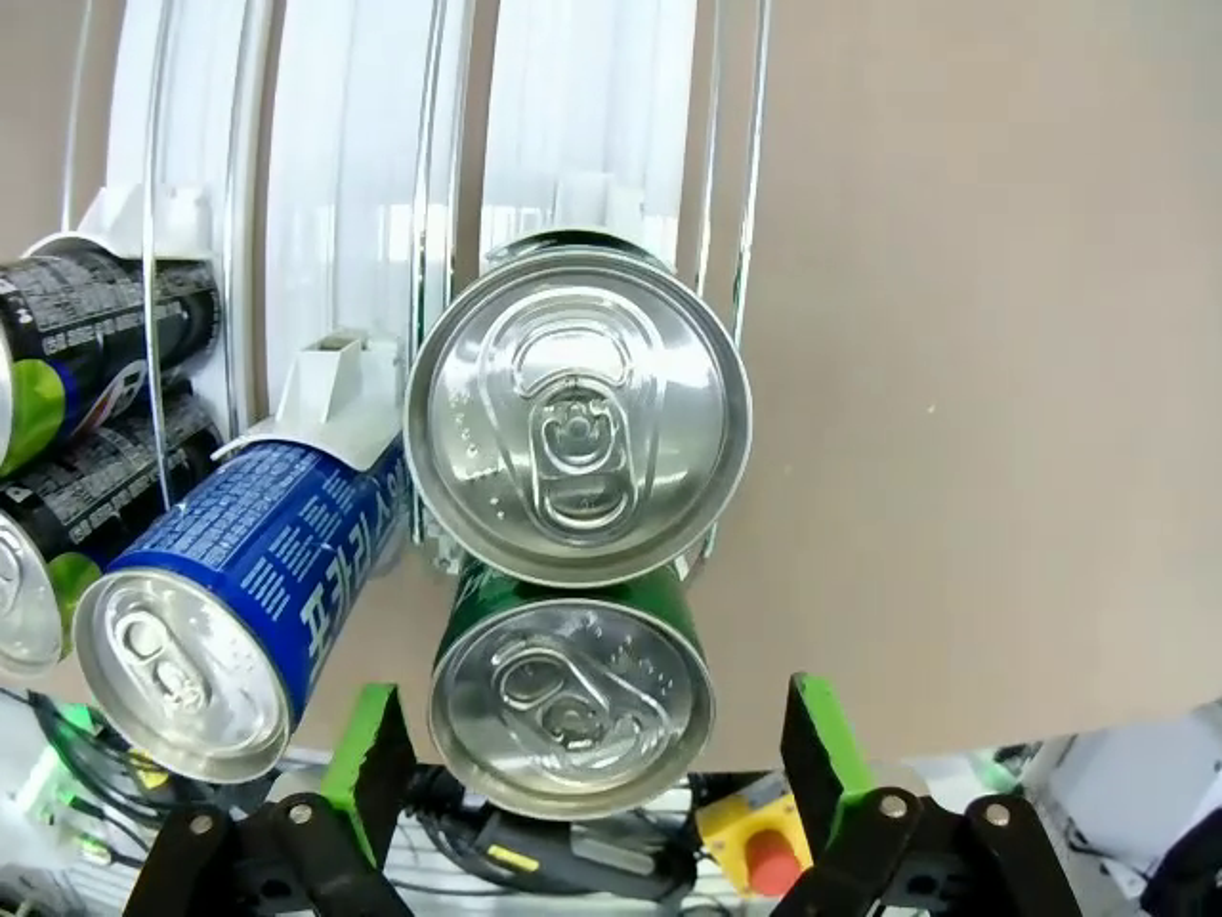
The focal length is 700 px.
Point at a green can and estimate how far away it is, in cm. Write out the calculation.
Pixel: (569, 702)
Opposite edges: (432, 686), (713, 697)
Size in the image = sqrt((713 - 432)^2 + (697 - 686)^2) = 281 px
True size ≈ 5.0 cm
Depth = focal length * true size / size in the image = 700 * 5.0 / 281 = 12.5 cm
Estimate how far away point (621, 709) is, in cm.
11.9
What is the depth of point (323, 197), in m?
0.206
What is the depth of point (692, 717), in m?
0.122
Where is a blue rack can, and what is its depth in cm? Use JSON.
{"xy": [205, 631], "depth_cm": 10.9}
